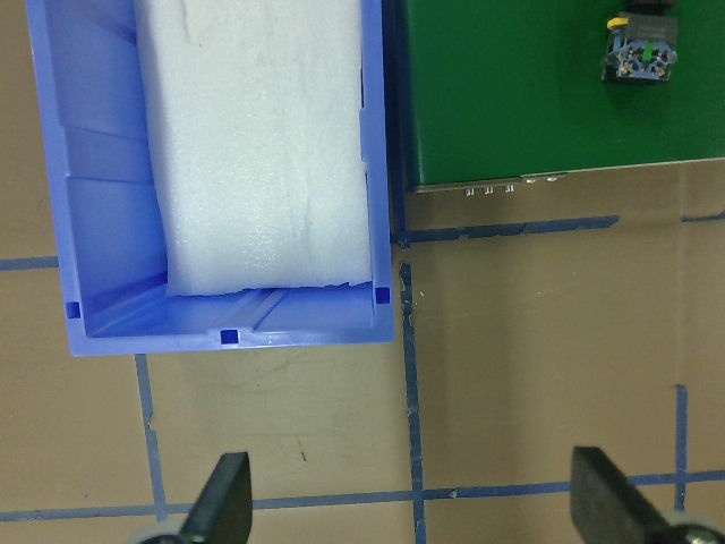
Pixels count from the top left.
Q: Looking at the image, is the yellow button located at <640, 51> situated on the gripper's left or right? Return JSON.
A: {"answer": "right"}
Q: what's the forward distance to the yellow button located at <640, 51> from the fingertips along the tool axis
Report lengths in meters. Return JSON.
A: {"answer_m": 0.212}
